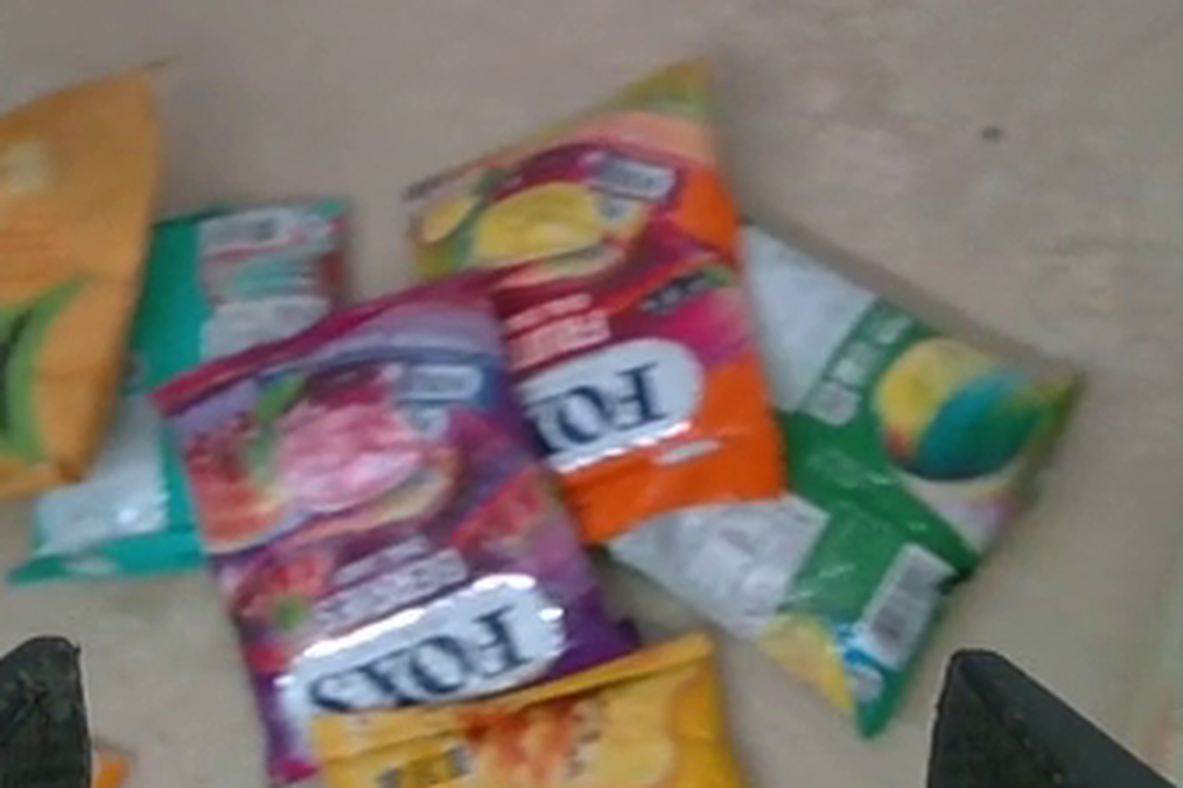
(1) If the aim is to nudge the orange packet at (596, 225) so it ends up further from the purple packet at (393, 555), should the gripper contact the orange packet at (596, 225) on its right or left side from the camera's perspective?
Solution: left
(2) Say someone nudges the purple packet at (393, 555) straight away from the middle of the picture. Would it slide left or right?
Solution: left
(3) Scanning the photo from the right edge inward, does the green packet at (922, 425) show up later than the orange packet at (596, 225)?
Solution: no
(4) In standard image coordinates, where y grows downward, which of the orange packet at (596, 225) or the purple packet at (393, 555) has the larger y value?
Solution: the purple packet
